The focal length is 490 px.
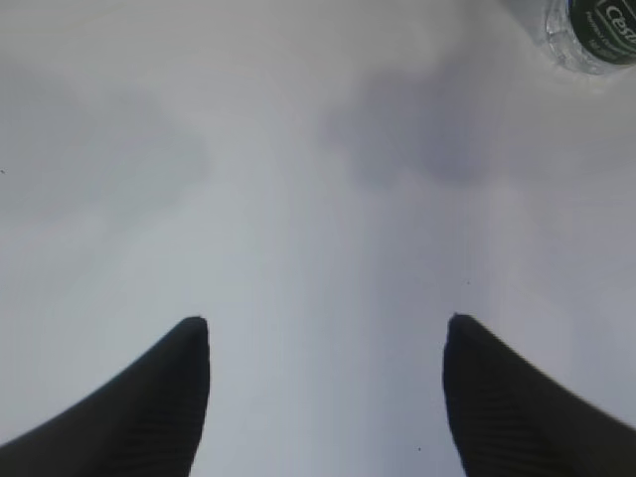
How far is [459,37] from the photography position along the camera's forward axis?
283 mm

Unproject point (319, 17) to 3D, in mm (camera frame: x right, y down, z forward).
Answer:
(1, -115, 277)

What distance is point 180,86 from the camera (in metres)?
0.271

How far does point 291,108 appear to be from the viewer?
10.86 inches

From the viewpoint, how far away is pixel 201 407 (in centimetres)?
11.2

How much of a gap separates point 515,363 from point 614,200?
245mm

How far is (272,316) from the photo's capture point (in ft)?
0.910

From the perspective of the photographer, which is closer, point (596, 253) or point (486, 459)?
point (486, 459)

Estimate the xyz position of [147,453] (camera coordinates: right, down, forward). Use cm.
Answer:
(-2.8, 3.8, 8.2)

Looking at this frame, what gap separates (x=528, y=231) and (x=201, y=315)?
19.5cm

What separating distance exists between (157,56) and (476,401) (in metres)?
0.244

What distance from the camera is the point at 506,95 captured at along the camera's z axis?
0.938 feet

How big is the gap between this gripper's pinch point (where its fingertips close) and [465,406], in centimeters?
3.4

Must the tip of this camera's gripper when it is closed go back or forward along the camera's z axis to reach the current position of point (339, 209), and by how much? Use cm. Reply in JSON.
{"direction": "forward", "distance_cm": 15.9}

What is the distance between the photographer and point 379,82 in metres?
0.280

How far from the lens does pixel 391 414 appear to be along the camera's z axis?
28.4 centimetres

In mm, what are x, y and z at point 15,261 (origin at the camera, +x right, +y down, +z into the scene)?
(-163, 21, 265)

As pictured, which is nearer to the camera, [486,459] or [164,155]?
[486,459]

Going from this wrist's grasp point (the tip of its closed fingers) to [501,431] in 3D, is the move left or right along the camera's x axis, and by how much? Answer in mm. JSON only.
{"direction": "right", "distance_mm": 30}

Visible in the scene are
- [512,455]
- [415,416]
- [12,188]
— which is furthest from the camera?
[415,416]

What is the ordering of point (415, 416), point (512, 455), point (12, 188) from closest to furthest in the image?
point (512, 455)
point (12, 188)
point (415, 416)

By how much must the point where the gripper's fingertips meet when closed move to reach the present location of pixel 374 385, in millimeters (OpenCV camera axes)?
(30, 62, 162)

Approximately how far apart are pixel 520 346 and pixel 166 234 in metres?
0.214

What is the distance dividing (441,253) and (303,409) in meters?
0.120

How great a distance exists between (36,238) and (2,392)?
0.278ft

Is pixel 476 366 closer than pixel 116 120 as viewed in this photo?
Yes

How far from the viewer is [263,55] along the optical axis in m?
0.274
